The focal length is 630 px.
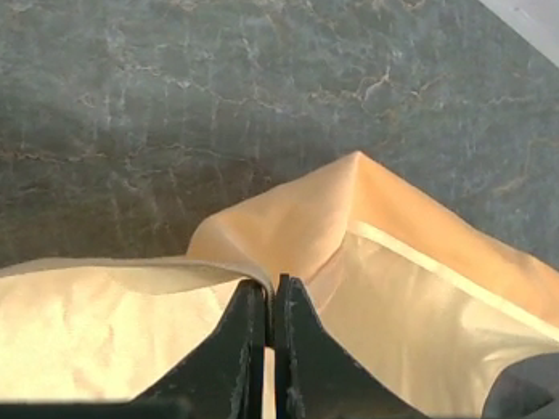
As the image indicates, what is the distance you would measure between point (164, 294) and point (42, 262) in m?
0.052

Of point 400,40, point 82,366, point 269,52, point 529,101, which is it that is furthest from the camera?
point 529,101

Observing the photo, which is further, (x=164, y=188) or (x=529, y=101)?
(x=529, y=101)

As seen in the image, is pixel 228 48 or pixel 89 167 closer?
pixel 89 167

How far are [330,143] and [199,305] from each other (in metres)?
0.159

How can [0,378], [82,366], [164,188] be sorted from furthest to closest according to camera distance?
1. [164,188]
2. [82,366]
3. [0,378]

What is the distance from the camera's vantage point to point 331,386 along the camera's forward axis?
86 millimetres

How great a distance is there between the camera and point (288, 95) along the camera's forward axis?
36.7 centimetres

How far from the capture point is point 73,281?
0.245 m

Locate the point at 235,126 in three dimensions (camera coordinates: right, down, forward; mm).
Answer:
(-24, -44, 336)

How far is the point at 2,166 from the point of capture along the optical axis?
0.795 feet

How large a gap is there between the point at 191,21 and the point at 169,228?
4.08 inches

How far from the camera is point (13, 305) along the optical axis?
0.764ft

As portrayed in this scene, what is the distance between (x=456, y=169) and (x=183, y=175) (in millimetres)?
294

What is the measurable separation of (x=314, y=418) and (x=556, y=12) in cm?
62.3

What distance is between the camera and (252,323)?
114mm

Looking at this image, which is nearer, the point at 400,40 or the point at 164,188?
the point at 164,188

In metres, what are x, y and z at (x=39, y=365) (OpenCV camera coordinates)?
(-0.093, 0.060, 0.242)

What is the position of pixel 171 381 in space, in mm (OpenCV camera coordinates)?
(-15, 24, 88)

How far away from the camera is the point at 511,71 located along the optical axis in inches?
24.20

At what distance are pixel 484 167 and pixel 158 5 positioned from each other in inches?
14.57

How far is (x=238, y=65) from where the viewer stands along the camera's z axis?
338mm

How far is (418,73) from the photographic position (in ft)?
1.579
